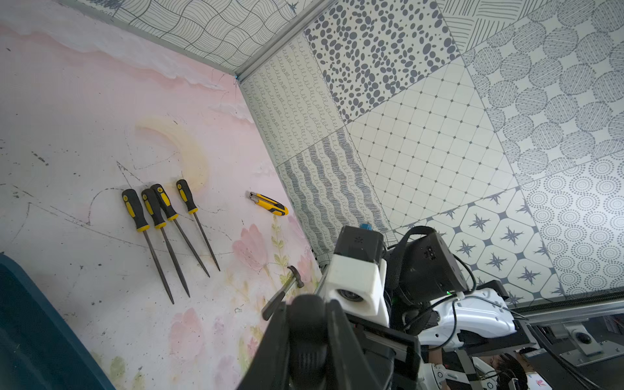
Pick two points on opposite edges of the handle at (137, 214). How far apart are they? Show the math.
True size ≈ 6.2 cm
Edges: (127, 189), (144, 230)
Size in the image = sqrt((144 - 127)^2 + (230 - 189)^2) = 44 px
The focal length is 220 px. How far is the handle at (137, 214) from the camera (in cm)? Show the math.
Distance from the camera = focal length * true size / size in the image = 220 * 6.2 / 44 = 31.0 cm
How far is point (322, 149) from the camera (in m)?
0.757
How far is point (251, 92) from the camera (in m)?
0.828
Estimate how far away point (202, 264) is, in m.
0.395
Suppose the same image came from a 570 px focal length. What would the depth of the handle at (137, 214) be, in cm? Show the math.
Distance from the camera = focal length * true size / size in the image = 570 * 6.2 / 44 = 80.3 cm
